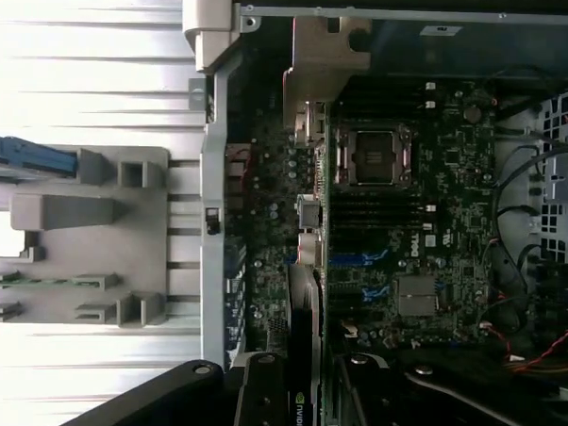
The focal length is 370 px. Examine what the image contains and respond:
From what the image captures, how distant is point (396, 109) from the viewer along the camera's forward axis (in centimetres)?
41.9

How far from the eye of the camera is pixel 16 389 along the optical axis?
0.435 meters

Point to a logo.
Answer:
(300, 398)

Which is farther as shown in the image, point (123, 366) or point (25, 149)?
point (123, 366)

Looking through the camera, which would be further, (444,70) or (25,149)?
(444,70)

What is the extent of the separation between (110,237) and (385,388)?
410mm

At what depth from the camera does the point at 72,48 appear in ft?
1.423

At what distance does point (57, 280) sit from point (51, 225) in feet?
0.490

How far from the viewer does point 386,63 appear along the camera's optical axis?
38.6 centimetres

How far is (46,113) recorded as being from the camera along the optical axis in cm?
43.4

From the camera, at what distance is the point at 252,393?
0.285 feet

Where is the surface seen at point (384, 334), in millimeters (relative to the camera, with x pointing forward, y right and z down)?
(424, 116, 140)

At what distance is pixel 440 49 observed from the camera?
13.66 inches

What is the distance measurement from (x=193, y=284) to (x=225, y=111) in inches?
9.10

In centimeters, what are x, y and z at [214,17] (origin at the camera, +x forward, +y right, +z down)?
(26.7, -5.0, -14.1)

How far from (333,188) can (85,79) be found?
0.315 metres

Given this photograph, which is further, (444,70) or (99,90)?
(99,90)

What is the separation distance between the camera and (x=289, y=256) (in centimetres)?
42.0
